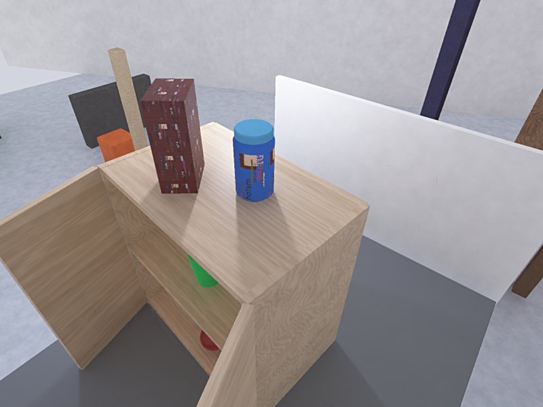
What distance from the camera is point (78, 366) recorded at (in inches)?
30.77

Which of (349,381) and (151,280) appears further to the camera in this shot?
(151,280)

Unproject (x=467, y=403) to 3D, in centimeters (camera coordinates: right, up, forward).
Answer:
(86.1, -87.9, 148.2)

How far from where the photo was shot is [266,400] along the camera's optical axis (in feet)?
2.192

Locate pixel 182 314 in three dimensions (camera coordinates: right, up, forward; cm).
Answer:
(-23.3, -29.1, 88.8)

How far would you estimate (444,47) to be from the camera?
185.5cm

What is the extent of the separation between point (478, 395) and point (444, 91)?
159.0 centimetres

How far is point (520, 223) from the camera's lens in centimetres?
84.5

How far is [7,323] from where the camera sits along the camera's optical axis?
1742 mm

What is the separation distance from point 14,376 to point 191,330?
401mm

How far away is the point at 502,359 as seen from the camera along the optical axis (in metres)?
1.640

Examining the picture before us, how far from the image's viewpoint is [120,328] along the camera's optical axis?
2.821 feet

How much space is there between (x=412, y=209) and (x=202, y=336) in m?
0.697

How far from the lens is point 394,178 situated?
101.1cm

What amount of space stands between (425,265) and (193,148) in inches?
34.59

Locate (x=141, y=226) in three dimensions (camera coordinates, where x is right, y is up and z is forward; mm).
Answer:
(-301, -53, 784)

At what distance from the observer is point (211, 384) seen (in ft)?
1.135

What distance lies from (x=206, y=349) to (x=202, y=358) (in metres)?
0.031

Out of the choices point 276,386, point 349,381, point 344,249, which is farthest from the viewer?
point 349,381

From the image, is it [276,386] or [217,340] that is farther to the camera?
[276,386]

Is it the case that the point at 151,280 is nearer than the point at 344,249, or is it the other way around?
the point at 344,249

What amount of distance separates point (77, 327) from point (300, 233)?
555 millimetres

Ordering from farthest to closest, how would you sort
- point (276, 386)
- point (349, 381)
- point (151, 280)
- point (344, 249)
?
1. point (151, 280)
2. point (349, 381)
3. point (276, 386)
4. point (344, 249)
